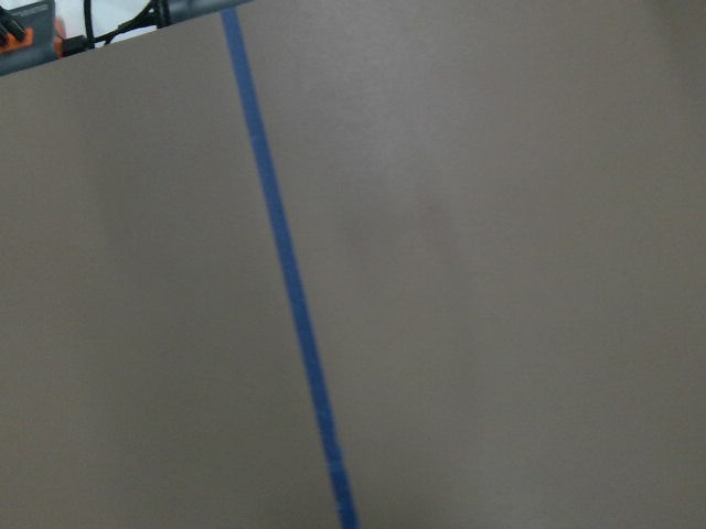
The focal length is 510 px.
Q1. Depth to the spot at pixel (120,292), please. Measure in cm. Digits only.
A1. 30.7

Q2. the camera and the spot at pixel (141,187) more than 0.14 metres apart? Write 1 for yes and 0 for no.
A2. 1

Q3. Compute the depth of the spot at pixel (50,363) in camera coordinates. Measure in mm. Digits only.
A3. 304

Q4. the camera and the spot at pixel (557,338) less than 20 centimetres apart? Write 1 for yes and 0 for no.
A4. 0

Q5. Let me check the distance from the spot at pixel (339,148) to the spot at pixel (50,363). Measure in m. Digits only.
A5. 0.216

